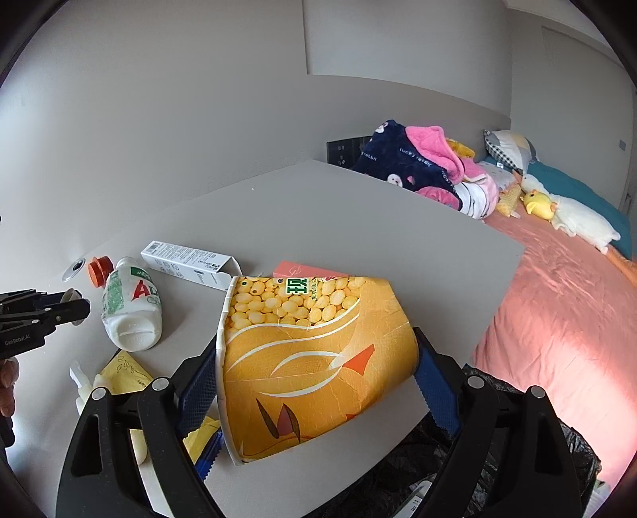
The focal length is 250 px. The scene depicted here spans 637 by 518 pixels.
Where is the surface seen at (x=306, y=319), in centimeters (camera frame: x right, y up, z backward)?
(-0.5, -2.3, -11.0)

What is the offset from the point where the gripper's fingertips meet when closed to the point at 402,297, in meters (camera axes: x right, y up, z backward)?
(0.074, 0.010, -0.080)

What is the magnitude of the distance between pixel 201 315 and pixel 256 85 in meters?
0.447

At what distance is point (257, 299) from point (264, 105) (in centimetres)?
46.8

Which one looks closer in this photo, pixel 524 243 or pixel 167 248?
pixel 167 248

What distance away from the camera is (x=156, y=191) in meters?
0.372

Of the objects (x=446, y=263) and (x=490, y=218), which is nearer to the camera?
(x=446, y=263)

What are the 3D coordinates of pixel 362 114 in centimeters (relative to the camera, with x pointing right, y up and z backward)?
(12.1, 42.6, -57.4)

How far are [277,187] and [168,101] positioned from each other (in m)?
0.273

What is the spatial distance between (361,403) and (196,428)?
63 mm

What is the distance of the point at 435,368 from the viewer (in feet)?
0.263

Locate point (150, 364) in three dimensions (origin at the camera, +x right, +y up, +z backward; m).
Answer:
(-0.144, -0.083, -0.162)

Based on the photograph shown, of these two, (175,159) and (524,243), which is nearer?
(175,159)

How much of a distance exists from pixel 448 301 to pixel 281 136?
46.9 cm

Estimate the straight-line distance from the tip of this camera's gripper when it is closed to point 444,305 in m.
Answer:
0.132

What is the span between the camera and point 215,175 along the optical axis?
437 mm

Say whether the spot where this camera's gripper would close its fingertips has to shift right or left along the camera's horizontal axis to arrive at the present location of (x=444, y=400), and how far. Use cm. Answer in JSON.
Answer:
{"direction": "right", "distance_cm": 4.3}

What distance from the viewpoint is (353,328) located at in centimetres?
10.3

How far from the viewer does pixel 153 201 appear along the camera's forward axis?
377 millimetres

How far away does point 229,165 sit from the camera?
0.445 m

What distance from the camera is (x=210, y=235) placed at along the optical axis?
31.5 centimetres

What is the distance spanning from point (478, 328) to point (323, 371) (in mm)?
159

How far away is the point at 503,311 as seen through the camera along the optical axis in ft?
1.853

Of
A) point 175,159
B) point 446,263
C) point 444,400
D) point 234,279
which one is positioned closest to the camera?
point 444,400

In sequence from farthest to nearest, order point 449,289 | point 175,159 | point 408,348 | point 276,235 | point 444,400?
point 175,159 > point 276,235 > point 449,289 > point 408,348 > point 444,400

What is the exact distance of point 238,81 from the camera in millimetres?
353

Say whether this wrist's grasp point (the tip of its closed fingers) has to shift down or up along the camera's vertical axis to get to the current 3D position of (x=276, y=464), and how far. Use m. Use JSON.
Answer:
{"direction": "down", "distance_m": 0.081}
